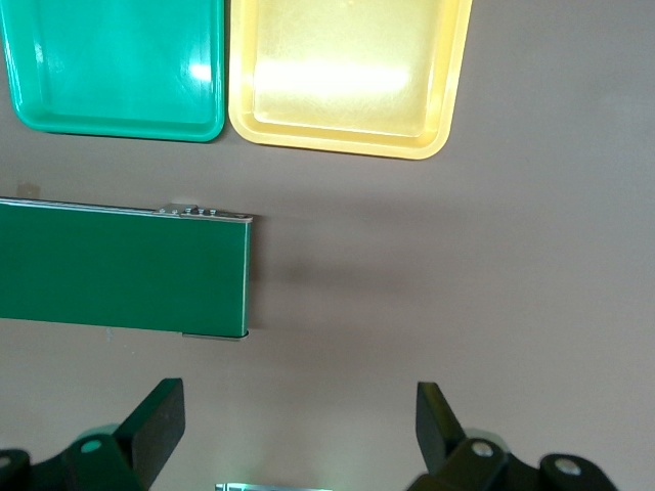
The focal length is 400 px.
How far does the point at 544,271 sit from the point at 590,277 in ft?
0.22

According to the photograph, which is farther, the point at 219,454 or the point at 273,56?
the point at 219,454

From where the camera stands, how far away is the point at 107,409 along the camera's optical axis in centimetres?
61.9

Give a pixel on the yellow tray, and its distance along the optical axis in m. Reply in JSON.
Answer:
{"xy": [348, 142], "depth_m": 0.482}

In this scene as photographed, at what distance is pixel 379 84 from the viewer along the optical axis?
0.48 metres

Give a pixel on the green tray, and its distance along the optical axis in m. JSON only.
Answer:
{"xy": [114, 128], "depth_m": 0.479}

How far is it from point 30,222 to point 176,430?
1.460 ft

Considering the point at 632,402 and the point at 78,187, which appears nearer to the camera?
the point at 78,187

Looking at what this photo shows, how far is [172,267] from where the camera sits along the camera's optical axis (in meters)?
0.48

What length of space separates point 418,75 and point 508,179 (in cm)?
17.8

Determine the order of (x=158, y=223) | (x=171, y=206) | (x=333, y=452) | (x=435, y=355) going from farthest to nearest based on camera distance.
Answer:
(x=333, y=452)
(x=435, y=355)
(x=171, y=206)
(x=158, y=223)

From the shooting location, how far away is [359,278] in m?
0.56

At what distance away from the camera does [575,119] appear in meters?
0.49

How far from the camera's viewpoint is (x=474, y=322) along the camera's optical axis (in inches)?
22.58

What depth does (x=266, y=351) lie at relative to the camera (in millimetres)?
588

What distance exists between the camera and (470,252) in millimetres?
544

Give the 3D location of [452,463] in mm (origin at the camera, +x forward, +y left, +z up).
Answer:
(100, -31, -55)

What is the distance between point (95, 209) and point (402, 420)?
52.9 centimetres

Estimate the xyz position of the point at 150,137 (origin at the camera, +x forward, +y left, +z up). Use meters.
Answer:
(0.503, 0.229, 0.140)
